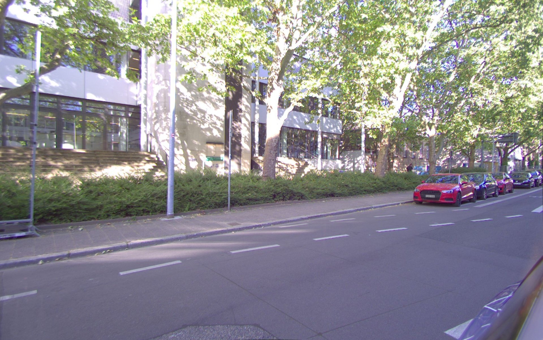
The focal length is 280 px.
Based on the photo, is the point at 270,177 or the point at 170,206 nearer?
the point at 170,206

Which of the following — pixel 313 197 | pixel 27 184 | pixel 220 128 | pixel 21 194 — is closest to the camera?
pixel 21 194

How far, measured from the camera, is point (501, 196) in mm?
16238

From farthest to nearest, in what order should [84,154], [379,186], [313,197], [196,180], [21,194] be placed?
[379,186] > [84,154] > [313,197] > [196,180] > [21,194]

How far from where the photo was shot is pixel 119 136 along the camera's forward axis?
20029mm

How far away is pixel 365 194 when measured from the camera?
14771 millimetres

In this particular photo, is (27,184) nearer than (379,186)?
Yes

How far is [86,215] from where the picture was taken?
23.0 ft

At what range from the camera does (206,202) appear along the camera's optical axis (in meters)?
9.05

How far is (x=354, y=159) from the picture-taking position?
43.7 metres

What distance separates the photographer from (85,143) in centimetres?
1789

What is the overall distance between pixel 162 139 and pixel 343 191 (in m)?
10.6

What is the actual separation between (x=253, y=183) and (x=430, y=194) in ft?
25.8

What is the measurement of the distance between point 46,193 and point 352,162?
41.7 m

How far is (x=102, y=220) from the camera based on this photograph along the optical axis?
7048mm

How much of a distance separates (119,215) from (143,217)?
577 millimetres

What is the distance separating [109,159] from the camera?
14.1 meters

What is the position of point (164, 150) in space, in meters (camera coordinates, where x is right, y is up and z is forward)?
(-6.09, 0.94, 16.50)

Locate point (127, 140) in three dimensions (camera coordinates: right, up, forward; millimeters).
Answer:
(-10051, 1785, 20170)

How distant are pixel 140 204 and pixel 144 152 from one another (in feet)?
30.0

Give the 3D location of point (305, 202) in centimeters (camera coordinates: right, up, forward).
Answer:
(152, -141, 1151)

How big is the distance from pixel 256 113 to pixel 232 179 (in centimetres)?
1129

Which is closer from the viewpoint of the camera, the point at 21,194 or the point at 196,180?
the point at 21,194
